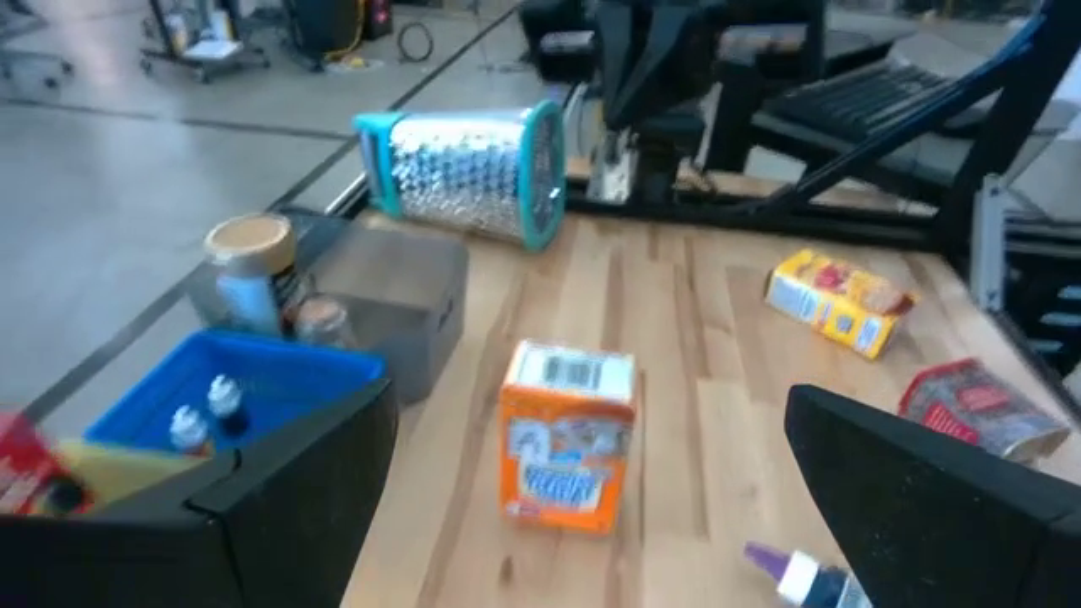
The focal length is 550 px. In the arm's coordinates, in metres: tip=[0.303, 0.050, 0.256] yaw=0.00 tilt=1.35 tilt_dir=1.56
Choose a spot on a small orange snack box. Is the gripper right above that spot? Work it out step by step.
Small orange snack box: at (568, 387)
Spot straight below the gripper: below the picture
Error right in the picture ≈ 0.005 m
Error up in the picture ≈ 0.137 m
Picture right, in the arm's axes = (cos(yaw), sin(yaw)) = (cos(0.00), sin(0.00)) = (1.000, 0.000)
Picture up, in the arm's axes = (-sin(yaw), cos(yaw)) = (0.000, 1.000)
Move = error right · picture right + error up · picture up = 0.005 · (1.000, 0.000) + 0.137 · (0.000, 1.000) = (0.005, 0.137) m
Goal = tip + move = (0.303, 0.050) + (0.005, 0.137) = (0.308, 0.187) m
Length of the move = √(0.005² + 0.137²) = 0.137 m
Lined up (within 0.02 m)? 0.137 ≥ 0.02, so no
